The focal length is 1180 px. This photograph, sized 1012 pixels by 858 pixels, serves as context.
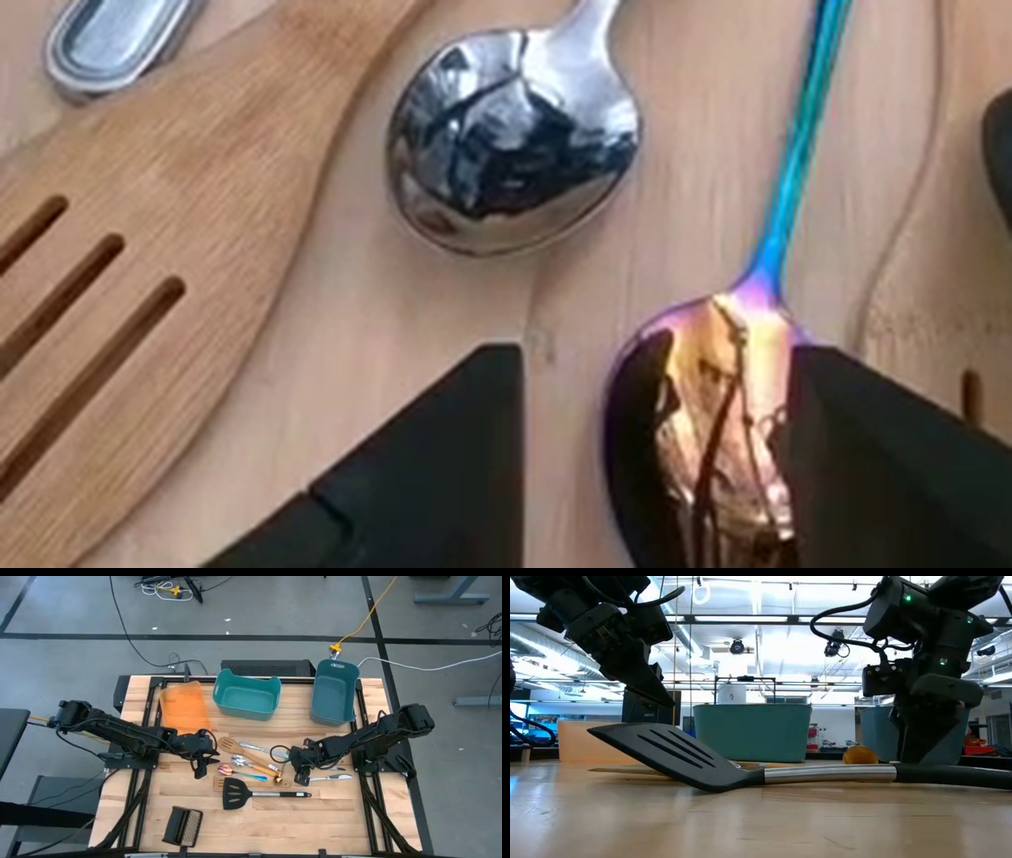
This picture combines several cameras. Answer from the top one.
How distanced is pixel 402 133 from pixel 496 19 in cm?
4.7

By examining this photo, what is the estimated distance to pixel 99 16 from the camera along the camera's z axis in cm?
21.3

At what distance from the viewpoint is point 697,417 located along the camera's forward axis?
179mm

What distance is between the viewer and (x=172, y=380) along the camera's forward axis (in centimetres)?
18.4

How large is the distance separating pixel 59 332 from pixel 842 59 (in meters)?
0.152

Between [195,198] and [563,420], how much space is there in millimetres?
70

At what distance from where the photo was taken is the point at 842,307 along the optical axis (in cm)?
20.8

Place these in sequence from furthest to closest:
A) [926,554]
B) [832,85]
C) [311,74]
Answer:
[832,85] > [311,74] > [926,554]

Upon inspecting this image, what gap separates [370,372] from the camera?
0.640 feet

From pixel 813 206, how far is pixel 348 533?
0.162 meters

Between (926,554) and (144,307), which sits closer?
(926,554)

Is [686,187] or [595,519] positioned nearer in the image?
[595,519]

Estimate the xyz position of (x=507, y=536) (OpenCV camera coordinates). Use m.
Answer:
(0.000, 0.020, 0.094)

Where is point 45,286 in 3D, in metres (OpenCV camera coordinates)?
(-0.071, 0.000, 0.186)

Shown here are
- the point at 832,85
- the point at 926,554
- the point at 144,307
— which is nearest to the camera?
the point at 926,554

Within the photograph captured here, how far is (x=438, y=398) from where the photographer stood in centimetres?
9.4

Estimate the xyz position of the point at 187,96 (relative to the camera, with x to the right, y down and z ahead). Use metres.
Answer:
(-0.054, -0.032, 0.202)

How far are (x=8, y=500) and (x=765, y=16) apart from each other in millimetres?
161

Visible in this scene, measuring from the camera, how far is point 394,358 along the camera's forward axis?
0.197 metres

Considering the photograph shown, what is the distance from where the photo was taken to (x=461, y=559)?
75mm

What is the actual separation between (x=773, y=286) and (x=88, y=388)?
0.113m

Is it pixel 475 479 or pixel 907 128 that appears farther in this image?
pixel 907 128

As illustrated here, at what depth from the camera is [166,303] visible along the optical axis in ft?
0.623
